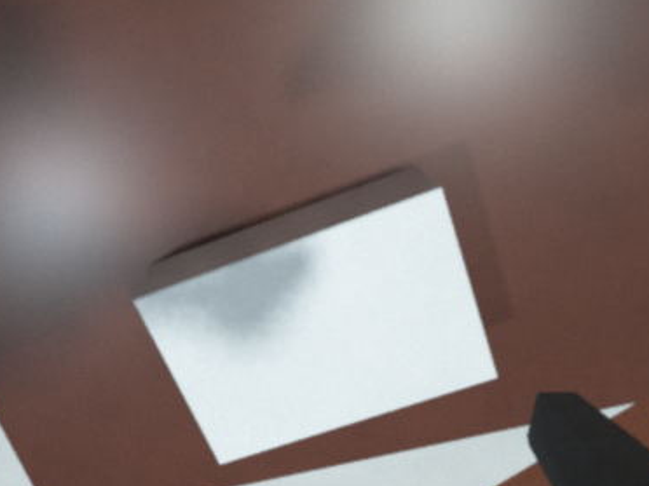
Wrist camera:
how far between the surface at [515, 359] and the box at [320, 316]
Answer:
About 11.5 centimetres
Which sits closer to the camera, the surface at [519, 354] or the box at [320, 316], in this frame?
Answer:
The box at [320, 316]
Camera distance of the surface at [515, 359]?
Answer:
About 28.8 centimetres
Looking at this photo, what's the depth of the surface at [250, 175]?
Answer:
About 24.1 centimetres
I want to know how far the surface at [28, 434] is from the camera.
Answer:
About 27.7 centimetres
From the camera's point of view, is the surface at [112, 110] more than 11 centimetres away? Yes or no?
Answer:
Yes
